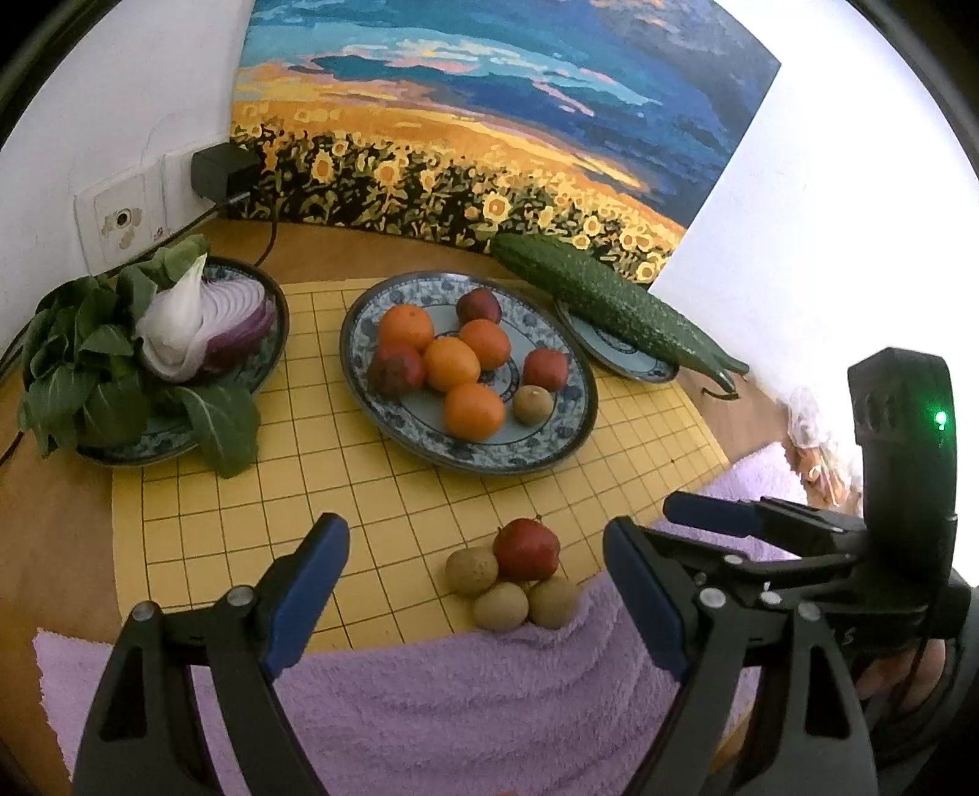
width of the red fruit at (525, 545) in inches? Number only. 1.2
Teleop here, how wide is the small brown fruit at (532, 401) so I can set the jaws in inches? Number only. 1.0
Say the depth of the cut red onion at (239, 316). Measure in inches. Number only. 6.1
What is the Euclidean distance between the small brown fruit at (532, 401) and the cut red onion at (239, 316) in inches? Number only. 6.6
